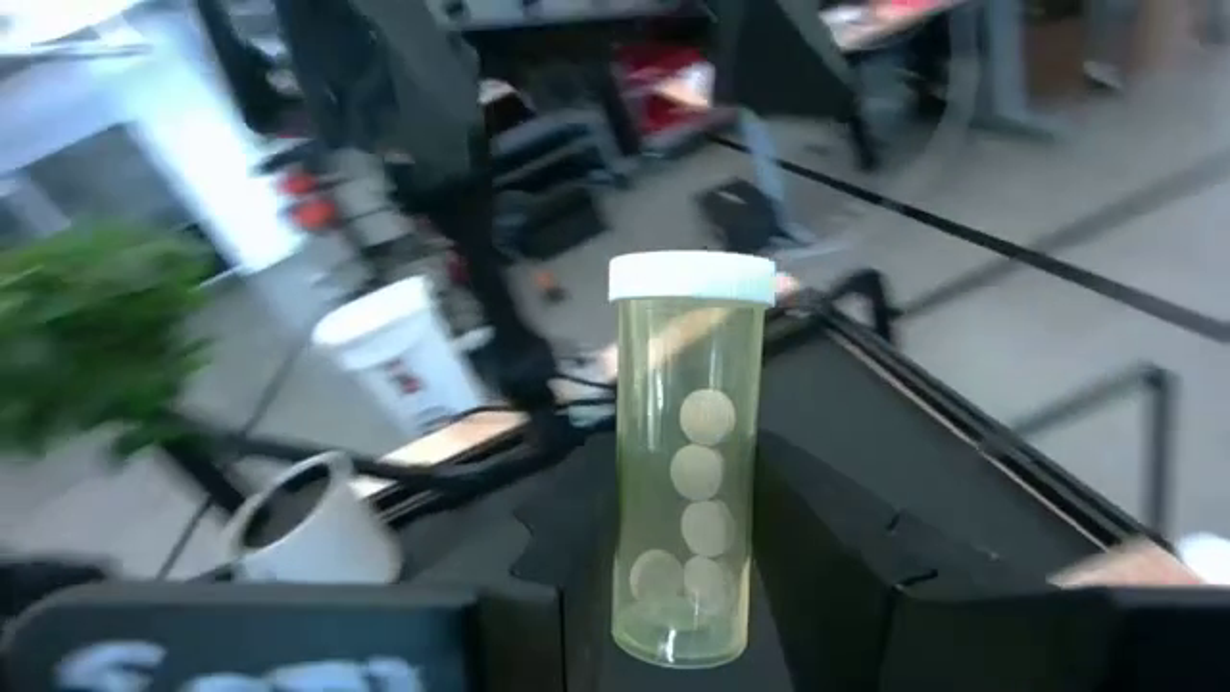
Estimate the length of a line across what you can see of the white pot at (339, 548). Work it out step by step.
Actual size ≈ 14.4 cm
Opposite edges: (233, 518), (377, 518)
Size in the image = 377 - 233 = 144 px
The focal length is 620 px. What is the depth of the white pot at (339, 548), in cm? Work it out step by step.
Distance from the camera = focal length × actual size / size in the image = 620 × 14.4 / 144 = 62.0 cm
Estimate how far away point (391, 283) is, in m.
2.639
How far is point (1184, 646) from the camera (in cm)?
3.4
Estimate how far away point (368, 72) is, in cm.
15.7
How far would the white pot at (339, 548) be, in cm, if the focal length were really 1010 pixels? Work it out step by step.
Distance from the camera = focal length × actual size / size in the image = 1010 × 14.4 / 144 = 101.0 cm
